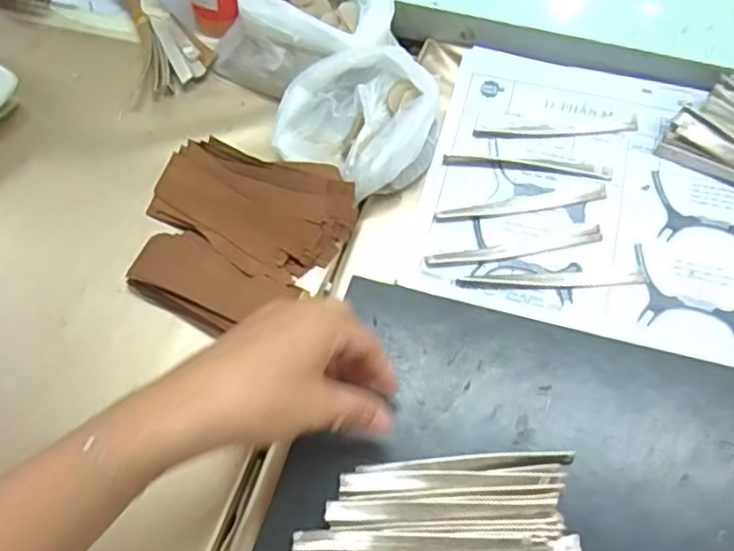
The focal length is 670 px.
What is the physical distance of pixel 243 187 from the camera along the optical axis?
0.464 metres

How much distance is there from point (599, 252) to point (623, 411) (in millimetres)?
117

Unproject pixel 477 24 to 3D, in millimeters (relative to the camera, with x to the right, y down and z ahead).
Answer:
(88, -200, 537)

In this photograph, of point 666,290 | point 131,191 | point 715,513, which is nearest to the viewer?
point 715,513

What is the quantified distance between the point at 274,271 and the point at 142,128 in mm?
174

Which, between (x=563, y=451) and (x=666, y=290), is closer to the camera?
(x=563, y=451)

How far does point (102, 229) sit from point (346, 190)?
0.178 metres

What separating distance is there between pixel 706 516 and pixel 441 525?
0.144m

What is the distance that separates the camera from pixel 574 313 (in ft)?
1.443

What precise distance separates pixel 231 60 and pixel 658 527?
0.435 m

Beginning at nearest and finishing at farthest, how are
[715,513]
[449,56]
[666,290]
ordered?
1. [715,513]
2. [666,290]
3. [449,56]

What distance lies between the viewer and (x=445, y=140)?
0.505 meters

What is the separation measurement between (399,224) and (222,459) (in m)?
0.198

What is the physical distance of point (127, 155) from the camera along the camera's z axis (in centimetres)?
51.2

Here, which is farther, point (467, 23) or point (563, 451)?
point (467, 23)

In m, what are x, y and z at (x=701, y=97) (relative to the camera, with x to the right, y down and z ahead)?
(0.246, -0.131, 0.495)

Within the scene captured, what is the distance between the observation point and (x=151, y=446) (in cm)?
28.2

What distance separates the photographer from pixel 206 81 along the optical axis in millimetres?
539

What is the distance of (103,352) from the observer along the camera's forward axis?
44.3 cm

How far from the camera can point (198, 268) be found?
44.4cm

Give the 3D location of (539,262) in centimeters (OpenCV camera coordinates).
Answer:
(11.8, -0.9, 45.9)

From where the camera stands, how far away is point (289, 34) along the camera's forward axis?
490 mm
